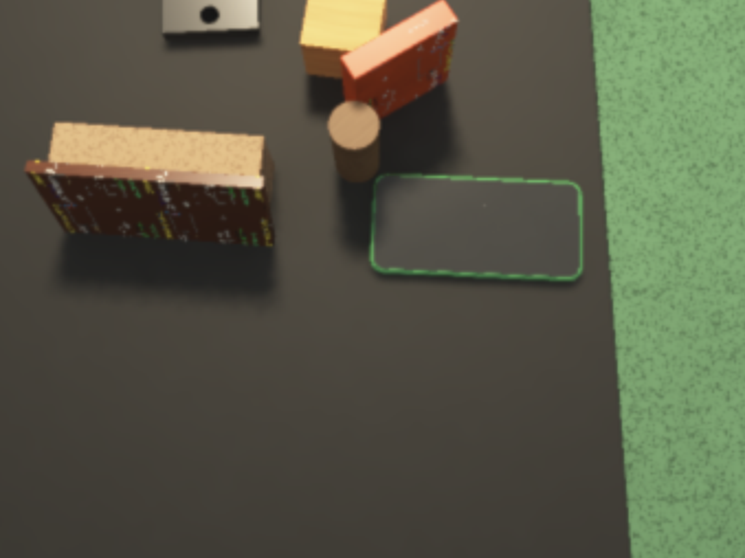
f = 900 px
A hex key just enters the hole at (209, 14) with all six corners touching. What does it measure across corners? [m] 0.015 meters
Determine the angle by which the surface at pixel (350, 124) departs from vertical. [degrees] 90 degrees
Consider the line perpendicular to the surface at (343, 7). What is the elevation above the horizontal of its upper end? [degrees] 90 degrees
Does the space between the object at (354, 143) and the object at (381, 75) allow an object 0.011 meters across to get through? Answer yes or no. no
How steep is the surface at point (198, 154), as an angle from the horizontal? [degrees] 0 degrees
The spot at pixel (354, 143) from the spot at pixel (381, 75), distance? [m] 0.048 meters
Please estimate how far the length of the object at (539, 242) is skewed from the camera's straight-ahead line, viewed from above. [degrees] 84 degrees
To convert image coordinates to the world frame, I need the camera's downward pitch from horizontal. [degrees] 80 degrees
